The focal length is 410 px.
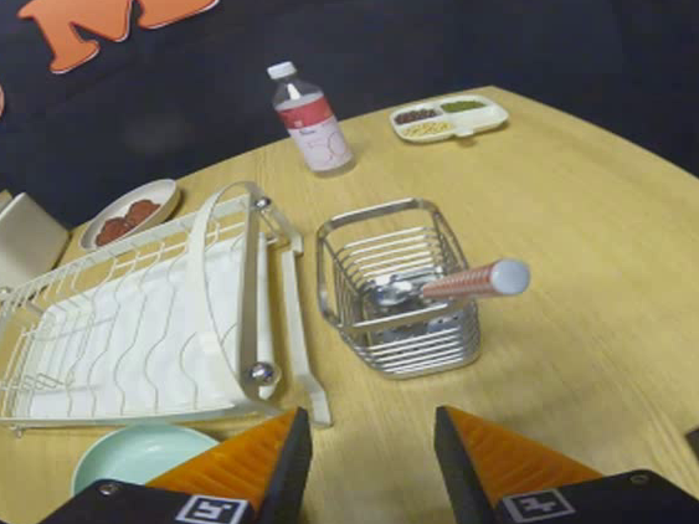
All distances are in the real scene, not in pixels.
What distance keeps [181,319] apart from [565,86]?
78.5 cm

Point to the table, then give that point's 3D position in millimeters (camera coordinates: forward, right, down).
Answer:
(642, 312), at (241, 215, 40)

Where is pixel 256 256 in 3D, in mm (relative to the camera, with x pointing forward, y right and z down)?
(307, -71, -5)

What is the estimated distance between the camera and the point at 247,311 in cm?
24.4

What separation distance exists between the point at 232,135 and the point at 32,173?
442mm

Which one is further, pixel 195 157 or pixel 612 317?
pixel 195 157

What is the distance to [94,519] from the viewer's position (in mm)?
61

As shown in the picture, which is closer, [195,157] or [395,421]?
[395,421]

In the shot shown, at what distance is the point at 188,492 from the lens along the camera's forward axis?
0.088 meters

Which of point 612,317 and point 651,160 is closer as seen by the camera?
point 612,317

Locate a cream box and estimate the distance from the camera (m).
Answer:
(11, 243), 0.493 m

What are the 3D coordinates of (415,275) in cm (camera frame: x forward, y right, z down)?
(32.2, 5.3, 1.2)

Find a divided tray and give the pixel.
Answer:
(448,117)

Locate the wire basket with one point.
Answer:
[397,302]

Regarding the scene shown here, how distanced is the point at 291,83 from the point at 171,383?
0.375 metres

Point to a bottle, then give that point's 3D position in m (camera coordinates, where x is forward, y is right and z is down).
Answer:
(309, 119), at (0.434, -0.045, -0.185)

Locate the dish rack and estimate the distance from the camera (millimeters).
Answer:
(133, 324), 394 millimeters

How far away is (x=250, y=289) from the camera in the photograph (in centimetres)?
26.9

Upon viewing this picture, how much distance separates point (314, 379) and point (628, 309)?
0.240 metres

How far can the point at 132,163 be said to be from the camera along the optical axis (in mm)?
664

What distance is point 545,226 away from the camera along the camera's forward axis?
0.337 m

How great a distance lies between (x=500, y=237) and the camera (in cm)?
34.6

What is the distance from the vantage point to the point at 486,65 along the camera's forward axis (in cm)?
61.4
